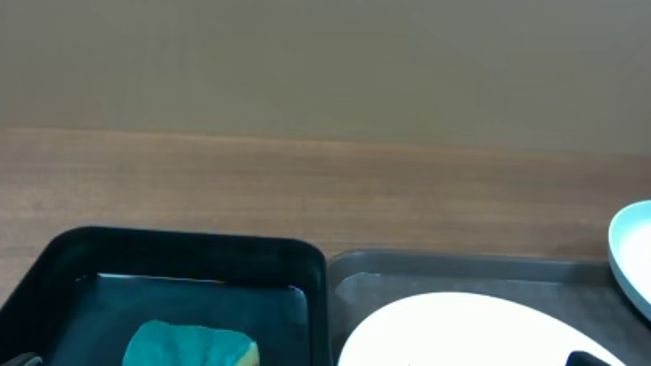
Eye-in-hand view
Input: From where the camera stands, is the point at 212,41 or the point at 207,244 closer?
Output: the point at 207,244
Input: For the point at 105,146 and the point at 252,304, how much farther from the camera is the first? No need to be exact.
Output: 20 centimeters
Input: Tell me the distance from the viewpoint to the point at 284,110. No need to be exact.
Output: 60 centimeters
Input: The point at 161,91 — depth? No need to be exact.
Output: 57 centimeters
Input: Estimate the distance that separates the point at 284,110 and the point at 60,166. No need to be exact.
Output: 25 centimeters
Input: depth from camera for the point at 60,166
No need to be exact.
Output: 50 centimeters
